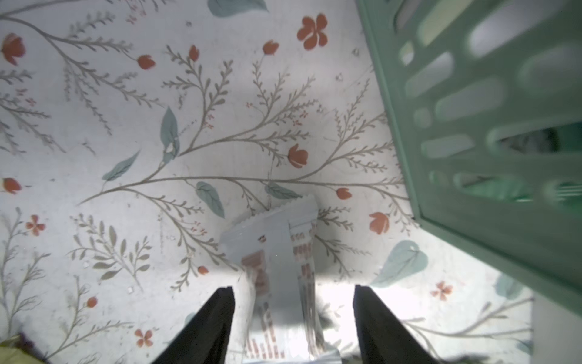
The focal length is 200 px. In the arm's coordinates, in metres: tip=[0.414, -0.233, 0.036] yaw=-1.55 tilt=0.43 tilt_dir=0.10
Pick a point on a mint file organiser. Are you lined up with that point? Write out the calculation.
Mint file organiser: pixel (472, 125)
Spot straight below the gripper: (290, 297)
Error right in the picture ~ 0.054 m
Error up in the picture ~ 0.067 m
Picture right, in the arm's axes = (cos(yaw), sin(yaw)) = (cos(-1.55), sin(-1.55)) = (0.021, -1.000)
Picture up, in the arm's axes = (-sin(yaw), cos(yaw)) = (1.000, 0.021)
Move = error right * picture right + error up * picture up = 0.054 * (0.021, -1.000) + 0.067 * (1.000, 0.021) = (0.068, -0.053) m
Goal = tip + move = (0.414, -0.233) + (0.068, -0.053) = (0.482, -0.286) m
Distance to move = sqrt(0.068**2 + (-0.053)**2) = 0.086 m
Lined up (within 0.02 m)? 0.086 >= 0.02, so no
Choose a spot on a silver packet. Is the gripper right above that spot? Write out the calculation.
Silver packet: pixel (276, 251)
Spot straight below the gripper: (290, 297)
Error right in the picture ~ -0.007 m
Error up in the picture ~ 0.020 m
Picture right, in the arm's axes = (cos(yaw), sin(yaw)) = (cos(-1.55), sin(-1.55)) = (0.021, -1.000)
Picture up, in the arm's axes = (-sin(yaw), cos(yaw)) = (1.000, 0.021)
Move = error right * picture right + error up * picture up = -0.007 * (0.021, -1.000) + 0.020 * (1.000, 0.021) = (0.020, 0.007) m
Goal = tip + move = (0.414, -0.233) + (0.020, 0.007) = (0.434, -0.226) m
Distance to move = sqrt(0.020**2 + 0.007**2) = 0.021 m
Lined up (within 0.02 m)? 0.021 >= 0.02, so no
